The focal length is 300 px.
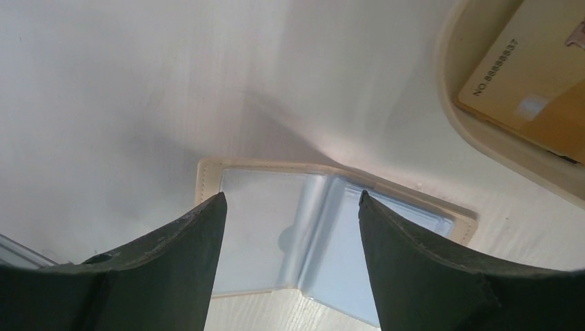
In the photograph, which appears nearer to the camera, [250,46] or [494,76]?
[494,76]

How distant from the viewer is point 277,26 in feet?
0.504

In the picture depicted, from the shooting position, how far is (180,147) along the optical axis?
20.6 cm

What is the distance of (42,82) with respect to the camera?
0.227 metres

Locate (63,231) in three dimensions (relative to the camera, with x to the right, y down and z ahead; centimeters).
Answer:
(-23.4, 6.7, 29.8)

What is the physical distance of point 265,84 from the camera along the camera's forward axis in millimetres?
168

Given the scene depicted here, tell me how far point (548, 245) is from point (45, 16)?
0.336 metres

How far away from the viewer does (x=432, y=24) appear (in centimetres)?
13.1

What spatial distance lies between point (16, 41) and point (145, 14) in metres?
0.125

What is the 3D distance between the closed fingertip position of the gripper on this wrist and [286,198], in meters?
0.025

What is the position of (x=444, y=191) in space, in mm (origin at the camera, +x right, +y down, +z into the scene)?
(79, 14, 157)

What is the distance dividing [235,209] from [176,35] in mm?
108

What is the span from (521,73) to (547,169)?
0.048 m

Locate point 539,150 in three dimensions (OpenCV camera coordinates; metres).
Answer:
(0.110, -0.007, 0.132)

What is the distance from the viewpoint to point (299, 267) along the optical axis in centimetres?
20.2

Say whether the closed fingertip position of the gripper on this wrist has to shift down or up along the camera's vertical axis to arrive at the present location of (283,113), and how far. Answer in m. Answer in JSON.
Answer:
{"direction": "up", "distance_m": 0.047}

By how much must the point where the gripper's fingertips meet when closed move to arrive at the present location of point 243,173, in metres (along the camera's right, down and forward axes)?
(-0.026, -0.013, 0.007)

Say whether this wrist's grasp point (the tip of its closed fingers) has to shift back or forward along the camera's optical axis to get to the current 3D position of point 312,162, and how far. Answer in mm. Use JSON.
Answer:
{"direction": "forward", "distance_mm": 26}

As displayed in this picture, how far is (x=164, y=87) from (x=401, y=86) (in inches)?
5.69

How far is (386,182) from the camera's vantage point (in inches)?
6.51

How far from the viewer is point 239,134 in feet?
0.609

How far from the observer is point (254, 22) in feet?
0.513

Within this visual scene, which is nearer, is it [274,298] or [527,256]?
[527,256]

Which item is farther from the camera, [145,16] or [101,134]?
[101,134]

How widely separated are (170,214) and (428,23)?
0.216 m

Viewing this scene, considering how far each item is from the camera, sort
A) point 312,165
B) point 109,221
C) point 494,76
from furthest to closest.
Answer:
point 109,221 > point 312,165 > point 494,76

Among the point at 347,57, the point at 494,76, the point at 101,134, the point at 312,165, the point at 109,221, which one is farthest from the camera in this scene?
the point at 109,221
